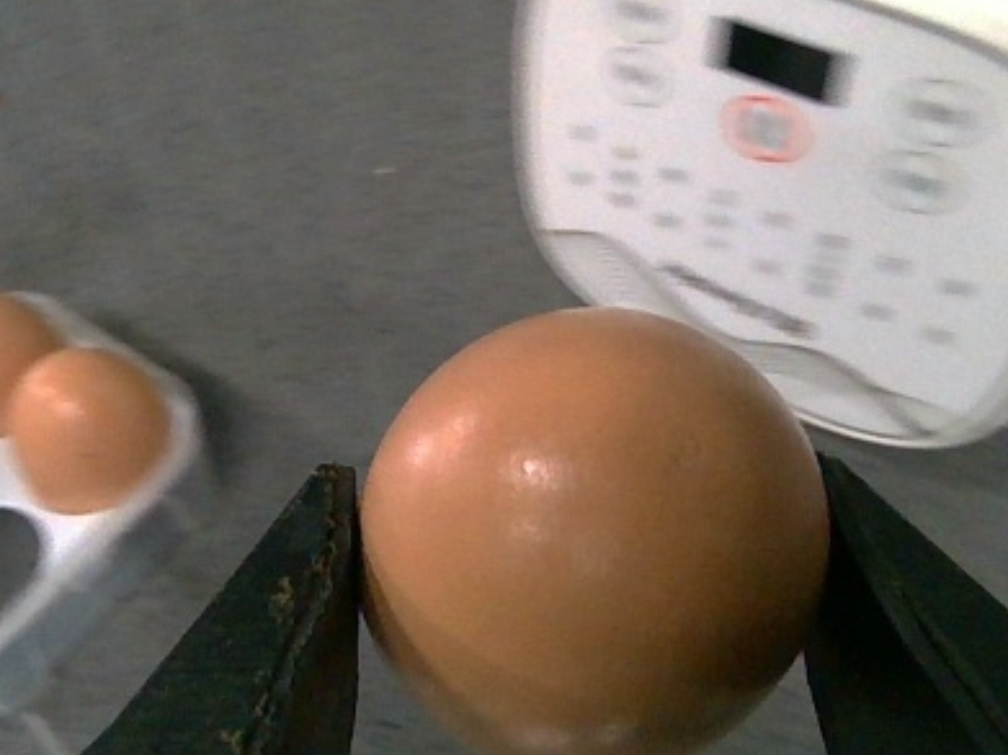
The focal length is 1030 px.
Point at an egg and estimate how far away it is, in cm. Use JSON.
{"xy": [599, 521], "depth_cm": 8.1}
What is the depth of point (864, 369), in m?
0.27
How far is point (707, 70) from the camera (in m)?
0.24
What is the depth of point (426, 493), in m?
0.09
